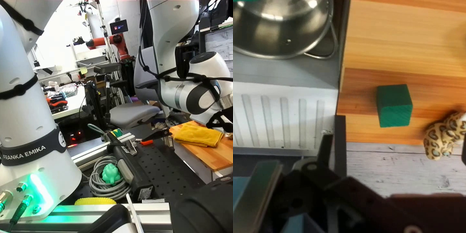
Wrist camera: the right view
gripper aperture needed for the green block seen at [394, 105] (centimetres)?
3.2 centimetres.

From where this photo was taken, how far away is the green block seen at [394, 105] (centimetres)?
21.2 centimetres.

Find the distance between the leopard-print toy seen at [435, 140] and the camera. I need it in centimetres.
25.7 centimetres.

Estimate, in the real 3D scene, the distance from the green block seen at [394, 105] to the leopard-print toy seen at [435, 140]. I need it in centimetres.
7.7 centimetres.

